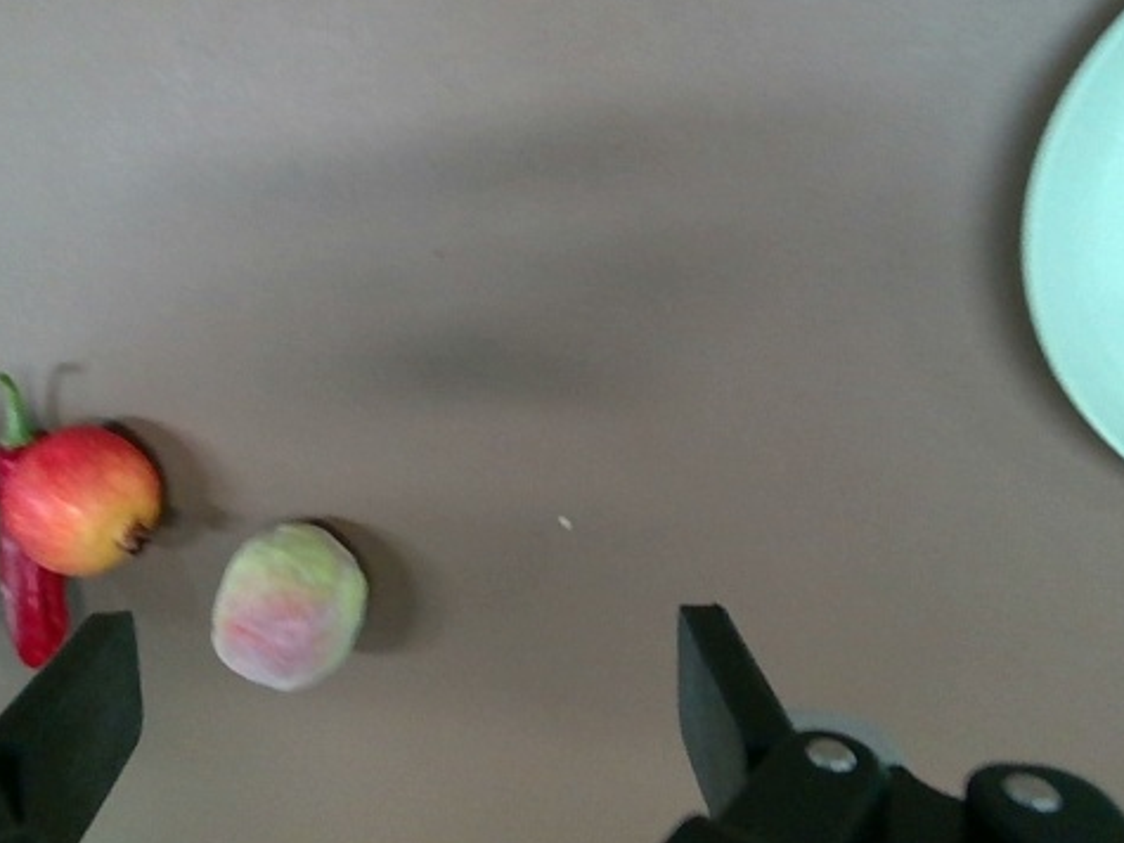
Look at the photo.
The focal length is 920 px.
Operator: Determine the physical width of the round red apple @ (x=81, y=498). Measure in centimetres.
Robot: About 7.6 cm, judging by the image.
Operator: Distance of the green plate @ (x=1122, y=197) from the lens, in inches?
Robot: 12.3 in or so.
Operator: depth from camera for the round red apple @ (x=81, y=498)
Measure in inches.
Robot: The camera is 18.4 in from the round red apple @ (x=81, y=498).
